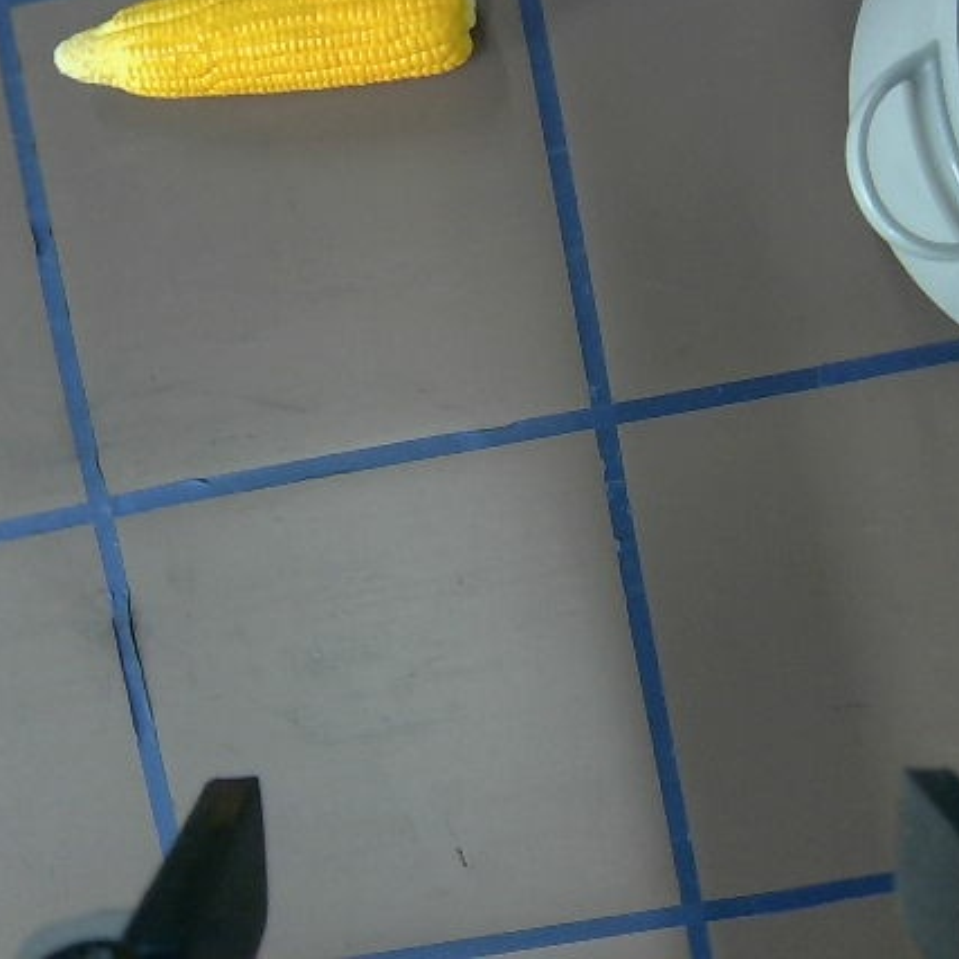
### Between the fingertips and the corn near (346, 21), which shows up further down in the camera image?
the fingertips

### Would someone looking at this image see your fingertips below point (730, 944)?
no

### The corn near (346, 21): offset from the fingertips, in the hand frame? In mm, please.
71 mm to the left, then 193 mm up, then 285 mm forward

